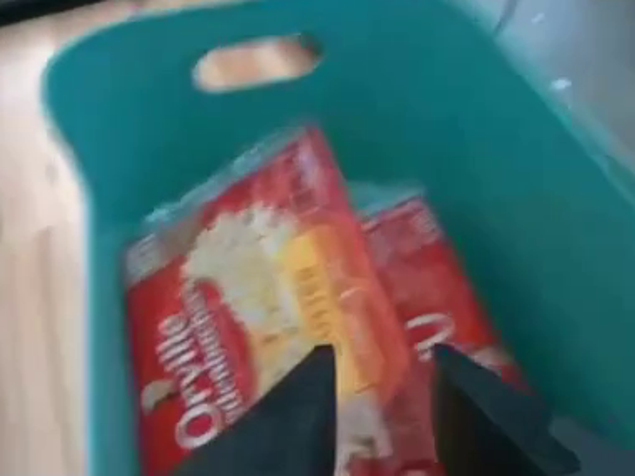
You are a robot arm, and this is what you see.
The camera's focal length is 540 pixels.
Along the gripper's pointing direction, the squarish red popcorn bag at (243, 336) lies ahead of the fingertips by 0.075 m.
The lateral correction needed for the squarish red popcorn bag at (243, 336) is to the left.
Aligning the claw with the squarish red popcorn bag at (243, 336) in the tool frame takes 0.045 m to the left and 0.033 m down.
